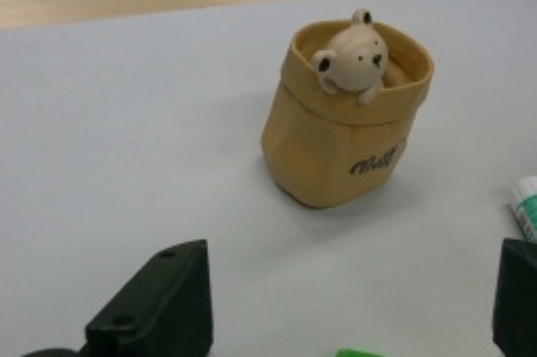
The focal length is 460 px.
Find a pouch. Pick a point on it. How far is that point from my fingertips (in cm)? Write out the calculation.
Where the fingertips would meet: pixel (357, 268), depth: about 11.4 cm
Pouch: pixel (347, 120), depth: about 21.6 cm
Forward = object depth - fingertip depth = 21.6 - 11.4 = 10.2 cm
Right of the fingertips: about 0.4 cm
Down from the fingertips: about -6.3 cm
Distance = sqrt(forward^2 + right^2 + down^2) = sqrt(10.2^2 + 0.4^2 + (-6.3)^2) = 12.0 cm
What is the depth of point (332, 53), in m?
0.19
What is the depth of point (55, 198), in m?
0.23
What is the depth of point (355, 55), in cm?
18.7
